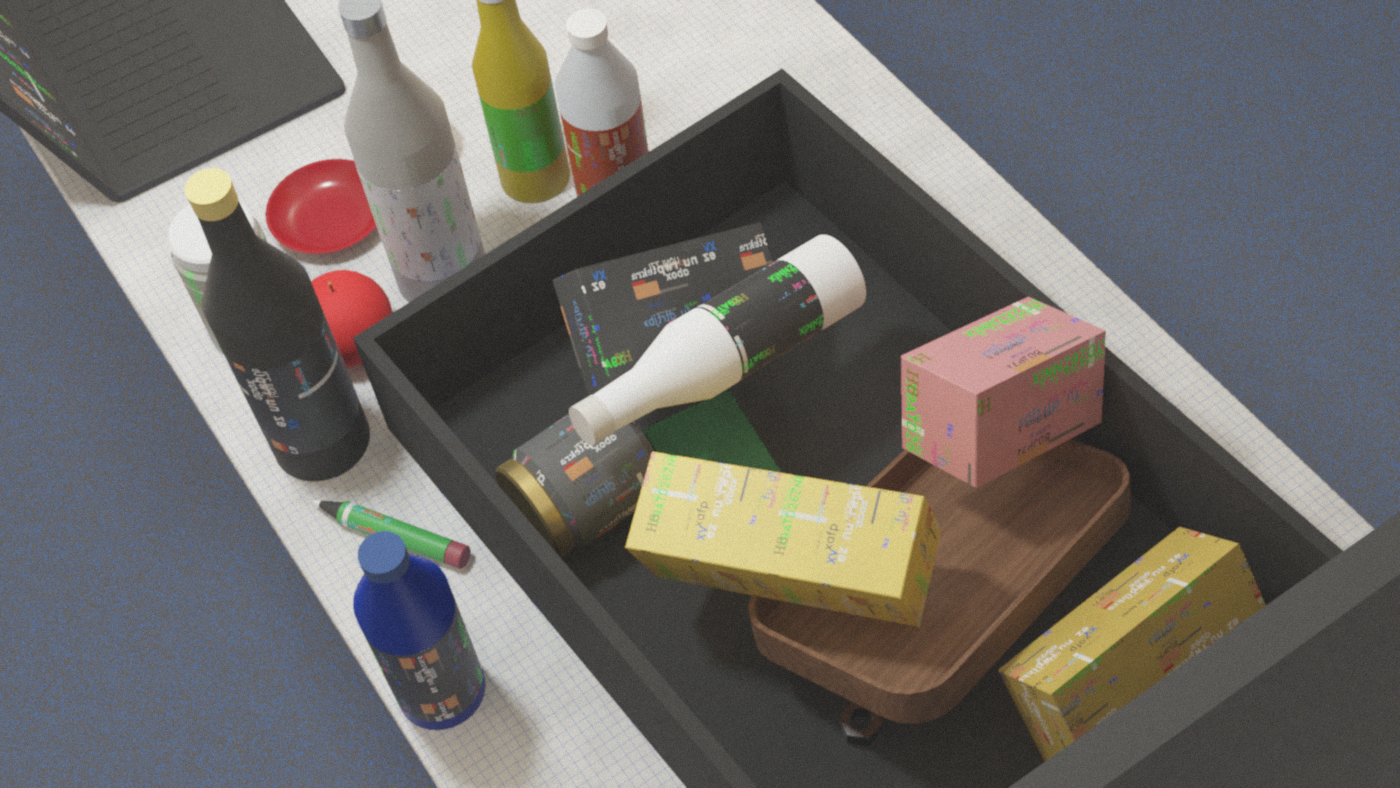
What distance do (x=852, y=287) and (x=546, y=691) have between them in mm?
358

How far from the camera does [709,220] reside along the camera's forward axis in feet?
4.950

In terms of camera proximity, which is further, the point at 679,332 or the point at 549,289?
the point at 549,289

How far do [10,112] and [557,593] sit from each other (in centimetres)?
61.1

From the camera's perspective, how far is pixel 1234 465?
122.2cm

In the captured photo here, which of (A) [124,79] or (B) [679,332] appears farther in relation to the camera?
(A) [124,79]

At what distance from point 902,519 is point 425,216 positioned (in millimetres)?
458

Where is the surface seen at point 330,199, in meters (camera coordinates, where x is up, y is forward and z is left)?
(0.165, 1.566, 0.313)

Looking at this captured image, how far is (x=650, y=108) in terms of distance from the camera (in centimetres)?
160.3

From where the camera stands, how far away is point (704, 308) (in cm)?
129.0

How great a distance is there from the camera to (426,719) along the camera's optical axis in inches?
50.15

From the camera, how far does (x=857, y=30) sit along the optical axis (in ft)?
9.359

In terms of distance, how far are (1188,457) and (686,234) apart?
0.456 meters

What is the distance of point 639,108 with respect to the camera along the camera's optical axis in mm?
1441

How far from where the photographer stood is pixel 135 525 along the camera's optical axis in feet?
8.013

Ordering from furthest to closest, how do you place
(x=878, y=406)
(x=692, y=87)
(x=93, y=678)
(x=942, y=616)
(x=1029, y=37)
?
(x=1029, y=37)
(x=93, y=678)
(x=692, y=87)
(x=878, y=406)
(x=942, y=616)

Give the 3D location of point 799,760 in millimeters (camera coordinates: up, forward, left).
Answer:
(-248, 1253, -67)
